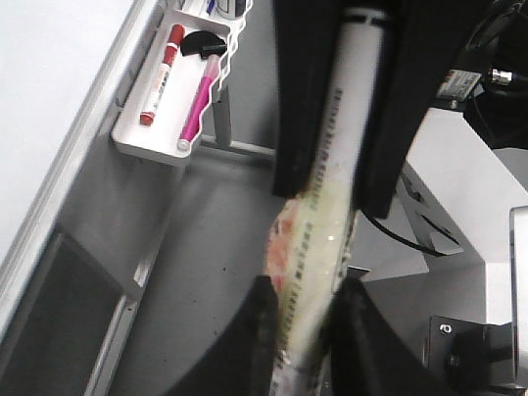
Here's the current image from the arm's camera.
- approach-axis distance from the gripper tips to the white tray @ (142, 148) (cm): 39.1
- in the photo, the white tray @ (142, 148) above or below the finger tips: above
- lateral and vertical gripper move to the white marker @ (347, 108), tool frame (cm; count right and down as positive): [0.9, -4.9]
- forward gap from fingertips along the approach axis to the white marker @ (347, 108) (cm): 0.5
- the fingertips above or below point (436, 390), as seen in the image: above
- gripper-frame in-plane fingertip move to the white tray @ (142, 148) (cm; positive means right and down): [-16.8, 7.9]
